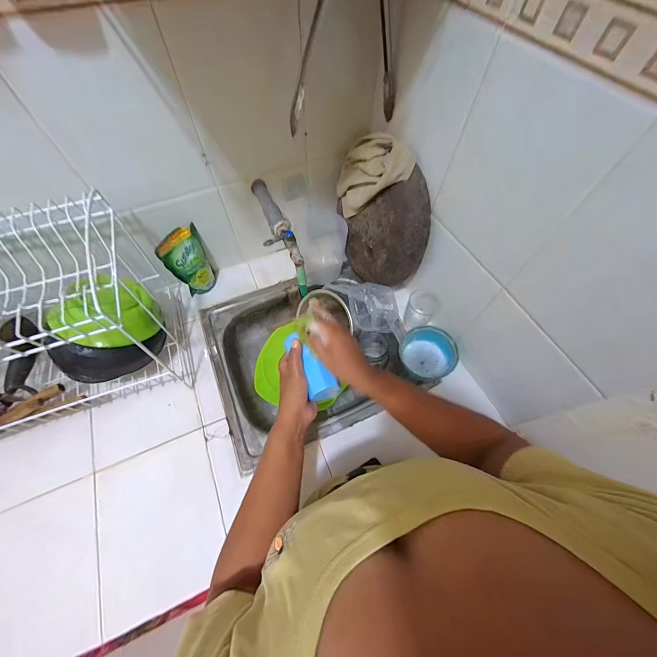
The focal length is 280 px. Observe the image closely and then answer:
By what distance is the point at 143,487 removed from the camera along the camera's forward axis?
0.505 metres

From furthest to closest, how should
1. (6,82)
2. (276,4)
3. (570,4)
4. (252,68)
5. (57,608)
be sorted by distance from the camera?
1. (57,608)
2. (252,68)
3. (276,4)
4. (6,82)
5. (570,4)

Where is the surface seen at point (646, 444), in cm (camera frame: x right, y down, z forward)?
(39.8, 14.5, 35.5)

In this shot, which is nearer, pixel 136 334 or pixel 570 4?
pixel 570 4

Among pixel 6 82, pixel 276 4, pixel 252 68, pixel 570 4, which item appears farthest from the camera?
pixel 252 68

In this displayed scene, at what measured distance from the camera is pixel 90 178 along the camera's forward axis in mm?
470

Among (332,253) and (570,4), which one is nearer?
(570,4)

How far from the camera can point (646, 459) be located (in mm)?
358

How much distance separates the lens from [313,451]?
537mm

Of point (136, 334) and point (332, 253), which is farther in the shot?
point (332, 253)

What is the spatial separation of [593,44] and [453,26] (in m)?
0.187

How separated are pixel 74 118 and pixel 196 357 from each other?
0.441m

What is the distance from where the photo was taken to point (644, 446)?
35.8 cm

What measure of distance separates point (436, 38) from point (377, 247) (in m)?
0.313

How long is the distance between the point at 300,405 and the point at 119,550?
38.6cm

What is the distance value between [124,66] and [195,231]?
10.75 inches

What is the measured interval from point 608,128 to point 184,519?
2.494ft

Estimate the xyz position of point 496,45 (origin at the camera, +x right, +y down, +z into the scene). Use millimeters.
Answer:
(195, -329, 331)

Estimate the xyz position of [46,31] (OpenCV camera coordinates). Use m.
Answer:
(-0.335, -0.353, 0.337)

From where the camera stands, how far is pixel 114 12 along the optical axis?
0.345 metres

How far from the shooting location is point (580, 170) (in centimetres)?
30.6

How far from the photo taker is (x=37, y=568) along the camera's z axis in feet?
1.682

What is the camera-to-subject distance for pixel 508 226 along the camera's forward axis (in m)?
0.412
